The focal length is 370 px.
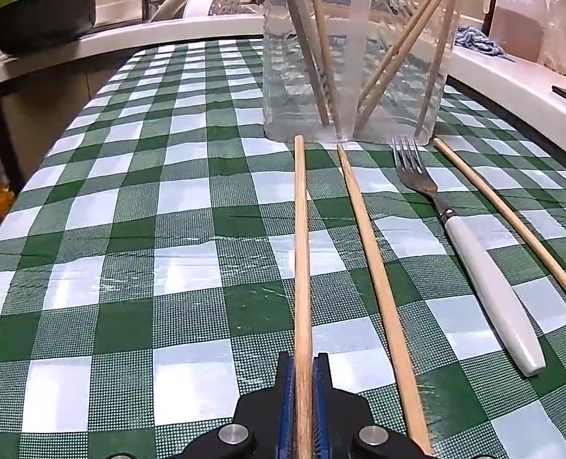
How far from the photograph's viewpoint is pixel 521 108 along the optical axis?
33.8cm

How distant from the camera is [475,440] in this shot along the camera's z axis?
9.9 centimetres

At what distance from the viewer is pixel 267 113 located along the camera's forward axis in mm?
269

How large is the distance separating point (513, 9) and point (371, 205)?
778mm

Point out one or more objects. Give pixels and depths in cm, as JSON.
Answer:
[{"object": "white handle", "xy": [477, 266], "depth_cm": 16.2}]

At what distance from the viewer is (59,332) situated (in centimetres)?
13.4

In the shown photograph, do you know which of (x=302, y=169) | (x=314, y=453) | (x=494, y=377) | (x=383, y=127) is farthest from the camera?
(x=383, y=127)

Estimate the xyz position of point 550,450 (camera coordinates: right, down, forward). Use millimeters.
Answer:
(101, 81, 91)

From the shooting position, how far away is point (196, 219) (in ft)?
0.639

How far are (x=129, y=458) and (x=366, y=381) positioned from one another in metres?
0.088

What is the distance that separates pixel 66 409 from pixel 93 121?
11.98 inches

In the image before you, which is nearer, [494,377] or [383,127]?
[494,377]

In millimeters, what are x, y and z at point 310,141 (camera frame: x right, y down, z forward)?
(21, -69, 277)

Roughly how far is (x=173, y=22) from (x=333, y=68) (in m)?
0.542

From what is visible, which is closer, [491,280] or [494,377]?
[494,377]

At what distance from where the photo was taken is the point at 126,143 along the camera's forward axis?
0.276 m

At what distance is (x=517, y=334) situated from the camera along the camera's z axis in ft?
0.418

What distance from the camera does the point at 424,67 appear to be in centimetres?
25.0
